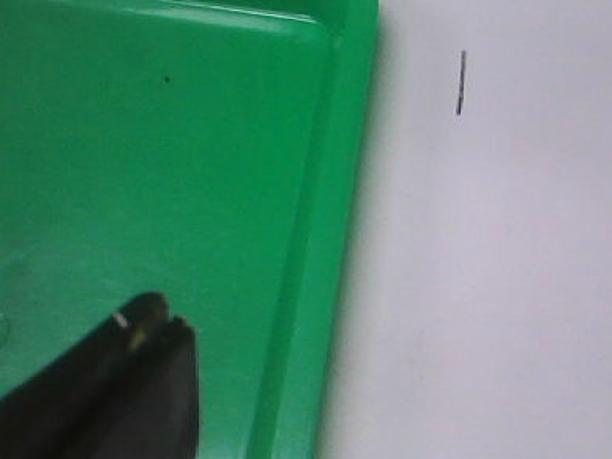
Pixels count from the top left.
[request] How much reach is still needed along the approach axis to get level with the green tray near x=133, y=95?
[reply] Roughly 243 mm.
[request] L/R offset to the green tray from the tips?
[reply] It's 126 mm left.
